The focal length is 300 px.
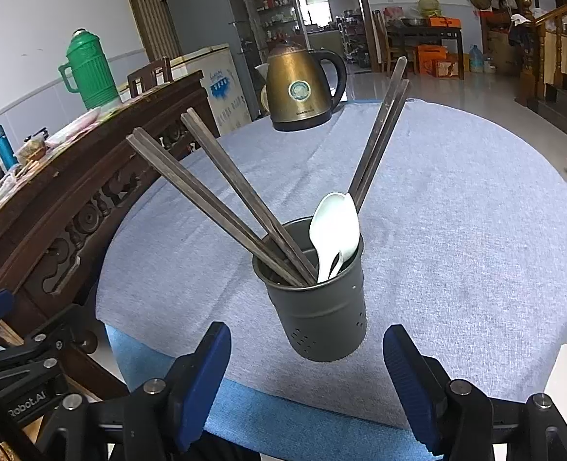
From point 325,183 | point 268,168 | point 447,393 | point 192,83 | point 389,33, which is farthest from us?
point 389,33

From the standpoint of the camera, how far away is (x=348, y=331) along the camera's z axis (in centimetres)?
22.0

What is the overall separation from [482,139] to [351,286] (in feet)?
1.65

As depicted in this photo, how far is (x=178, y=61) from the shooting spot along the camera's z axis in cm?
151.7

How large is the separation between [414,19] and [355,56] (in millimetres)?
1346

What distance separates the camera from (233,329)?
0.958ft

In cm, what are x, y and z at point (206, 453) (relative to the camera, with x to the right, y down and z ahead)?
(-9.0, 24.2, 25.4)

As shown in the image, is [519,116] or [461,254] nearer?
[461,254]

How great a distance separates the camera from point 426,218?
0.35 meters

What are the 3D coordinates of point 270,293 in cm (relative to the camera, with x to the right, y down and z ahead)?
(-1.0, 4.4, 20.7)

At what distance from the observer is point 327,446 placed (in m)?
0.18

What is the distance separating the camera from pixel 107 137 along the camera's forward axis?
55.5 centimetres

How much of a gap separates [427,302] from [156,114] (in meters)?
0.79

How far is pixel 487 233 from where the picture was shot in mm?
300

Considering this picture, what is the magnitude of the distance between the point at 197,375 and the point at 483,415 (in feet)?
0.28

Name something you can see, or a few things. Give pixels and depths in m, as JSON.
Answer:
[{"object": "dark grey utensil holder", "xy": [317, 290], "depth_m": 0.185}]

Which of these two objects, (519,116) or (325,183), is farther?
(519,116)

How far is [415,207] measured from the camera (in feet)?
1.22
